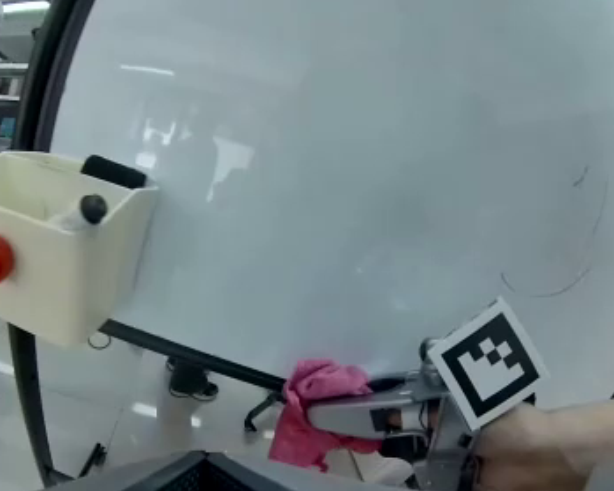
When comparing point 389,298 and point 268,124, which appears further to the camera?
point 389,298

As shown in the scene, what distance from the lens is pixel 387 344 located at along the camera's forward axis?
0.846ft

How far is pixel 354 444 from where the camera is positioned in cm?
20.3

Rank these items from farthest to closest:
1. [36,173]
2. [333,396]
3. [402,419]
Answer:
1. [333,396]
2. [402,419]
3. [36,173]

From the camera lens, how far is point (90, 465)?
45.6 centimetres

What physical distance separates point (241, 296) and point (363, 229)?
0.383 feet

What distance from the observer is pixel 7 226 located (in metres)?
0.088

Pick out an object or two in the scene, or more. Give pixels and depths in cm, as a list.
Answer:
- cloth [299, 439]: 21.2 cm

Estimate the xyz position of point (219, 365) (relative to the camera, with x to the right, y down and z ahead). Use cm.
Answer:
(-8.2, 11.4, 22.8)

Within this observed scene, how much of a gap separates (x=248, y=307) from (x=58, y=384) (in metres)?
1.188

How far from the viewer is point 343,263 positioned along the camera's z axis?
23.4 cm

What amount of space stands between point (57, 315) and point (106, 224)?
0.063m

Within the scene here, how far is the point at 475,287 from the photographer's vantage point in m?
0.264

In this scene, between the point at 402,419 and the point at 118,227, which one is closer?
the point at 118,227

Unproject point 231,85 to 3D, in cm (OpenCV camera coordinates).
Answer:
(-5.0, -12.4, 19.4)

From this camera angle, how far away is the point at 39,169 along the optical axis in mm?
131

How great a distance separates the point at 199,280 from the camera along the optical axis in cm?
21.4
